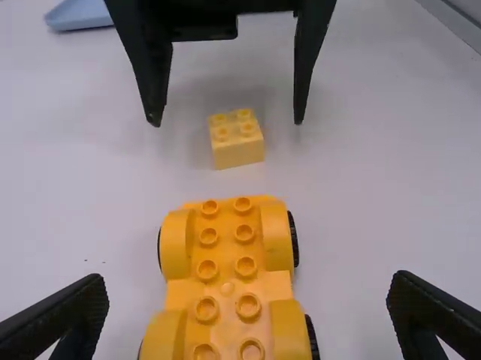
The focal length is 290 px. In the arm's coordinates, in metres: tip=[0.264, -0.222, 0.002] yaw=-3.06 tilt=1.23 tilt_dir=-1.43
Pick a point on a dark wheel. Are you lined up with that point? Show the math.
Dark wheel: at (313, 331)
Where the gripper would land if lowered vertically: (256, 313)
Gap right in the image: about 0.019 m
Gap up in the image: about -0.008 m
Image right, in the arm's axes = (cos(yaw), sin(yaw)) = (cos(-3.06), sin(-3.06)) = (-0.997, -0.082)
Image up, in the arm's axes = (-sin(yaw), cos(yaw)) = (0.082, -0.997)
Move = gap right * image right + gap up * image up = 0.019 * (-0.997, -0.082) + (-0.008) * (0.082, -0.997) = (-0.020, 0.006) m
Goal = tip + move = (0.264, -0.222) + (-0.020, 0.006) = (0.244, -0.216) m
Length of the move = sqrt((-0.020)^2 + 0.006^2) = 0.021 m
Lined up (within 0.02 m)? 0.021 >= 0.02, so no
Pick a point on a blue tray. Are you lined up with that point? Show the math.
Blue tray: at (83, 19)
Where the gripper would land if lowered vertically: (256, 313)
Gap right in the image: about -0.220 m
Gap up in the image: about 0.379 m
Image right, in the arm's axes = (cos(yaw), sin(yaw)) = (cos(-3.06), sin(-3.06)) = (-0.997, -0.082)
Image up, in the arm's axes = (-sin(yaw), cos(yaw)) = (0.082, -0.997)
Move = gap right * image right + gap up * image up = -0.220 * (-0.997, -0.082) + 0.379 * (0.082, -0.997) = (0.250, -0.360) m
Goal = tip + move = (0.264, -0.222) + (0.250, -0.360) = (0.514, -0.582) m
Length of the move = sqrt(0.250^2 + (-0.360)^2) = 0.438 m
Lined up (within 0.02 m)? 0.438 >= 0.02, so no
